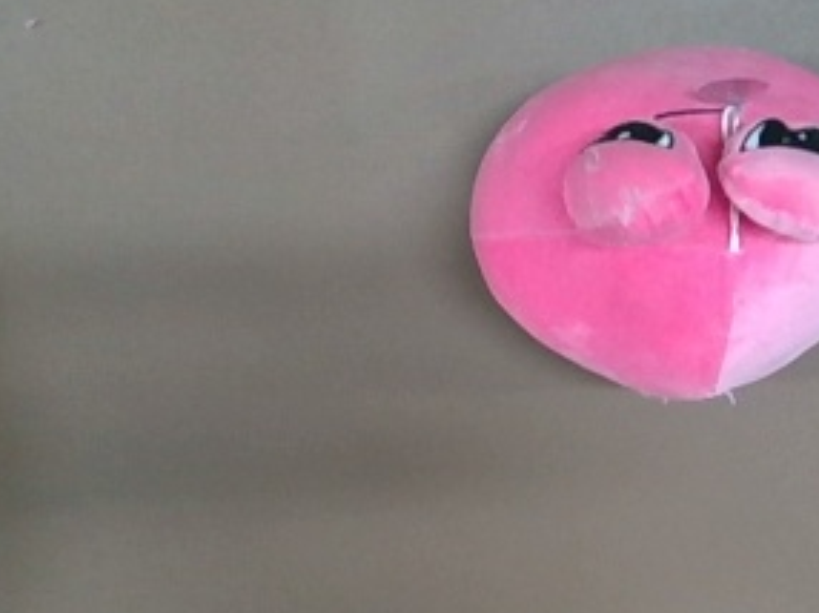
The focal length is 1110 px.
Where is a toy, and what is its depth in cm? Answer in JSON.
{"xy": [688, 213], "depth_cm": 37.6}
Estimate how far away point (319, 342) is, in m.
0.59
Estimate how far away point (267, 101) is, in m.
0.56
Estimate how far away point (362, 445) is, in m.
0.60
